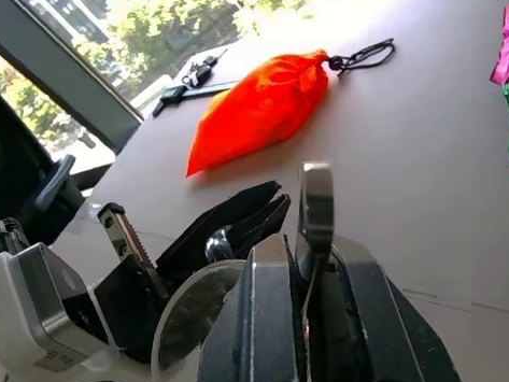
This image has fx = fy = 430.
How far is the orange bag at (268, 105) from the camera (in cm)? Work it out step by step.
True size ≈ 19.6 cm
Edges: (189, 161), (322, 68)
Size in pixels = √((322 − 189)² + (161 − 68)²) = 162 px
Depth = focal length × true size ÷ size in pixels = 430 × 19.6 ÷ 162 = 52.0 cm
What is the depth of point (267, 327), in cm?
6.5
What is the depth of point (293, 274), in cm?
7.7
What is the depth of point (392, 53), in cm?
46.3
